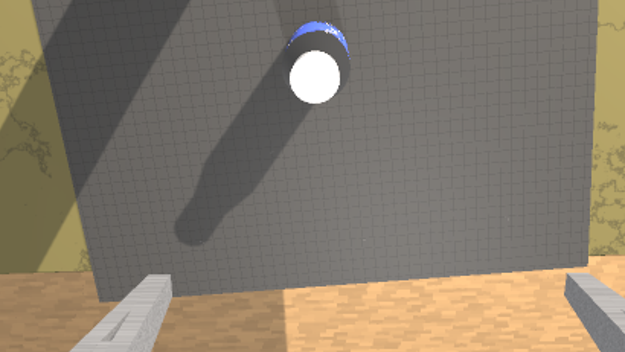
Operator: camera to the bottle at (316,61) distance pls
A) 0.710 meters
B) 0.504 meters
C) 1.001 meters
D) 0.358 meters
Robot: D
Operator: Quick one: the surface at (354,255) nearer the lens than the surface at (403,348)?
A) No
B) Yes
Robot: B
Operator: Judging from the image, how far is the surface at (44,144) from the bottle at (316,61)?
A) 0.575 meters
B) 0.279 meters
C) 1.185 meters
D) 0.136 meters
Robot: B
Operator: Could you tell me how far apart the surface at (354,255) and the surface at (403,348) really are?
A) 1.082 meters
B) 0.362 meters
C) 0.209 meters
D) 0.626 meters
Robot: A
